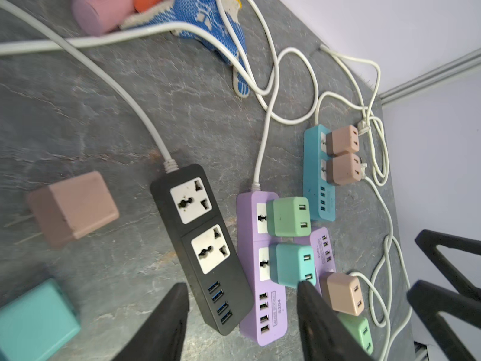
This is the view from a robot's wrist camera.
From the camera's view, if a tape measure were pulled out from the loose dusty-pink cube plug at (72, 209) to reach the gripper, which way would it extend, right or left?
right

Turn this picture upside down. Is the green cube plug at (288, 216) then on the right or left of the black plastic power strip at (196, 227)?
left

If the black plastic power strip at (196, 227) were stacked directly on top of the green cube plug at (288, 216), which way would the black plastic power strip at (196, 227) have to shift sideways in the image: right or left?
right

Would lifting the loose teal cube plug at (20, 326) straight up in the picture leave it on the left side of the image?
yes

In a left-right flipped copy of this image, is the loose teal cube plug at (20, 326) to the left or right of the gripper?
right

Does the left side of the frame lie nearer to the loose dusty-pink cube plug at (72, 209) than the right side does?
yes

